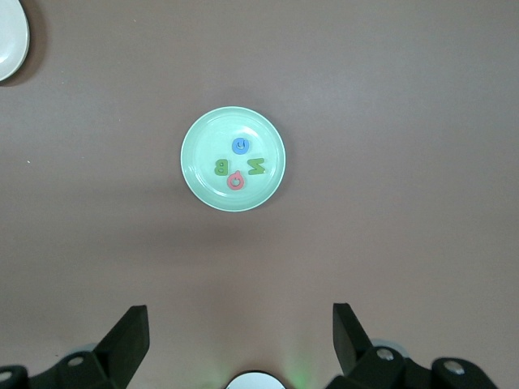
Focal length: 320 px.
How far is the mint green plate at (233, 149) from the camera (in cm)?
60.6
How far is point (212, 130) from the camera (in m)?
0.60
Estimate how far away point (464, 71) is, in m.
0.57
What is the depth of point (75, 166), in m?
0.63
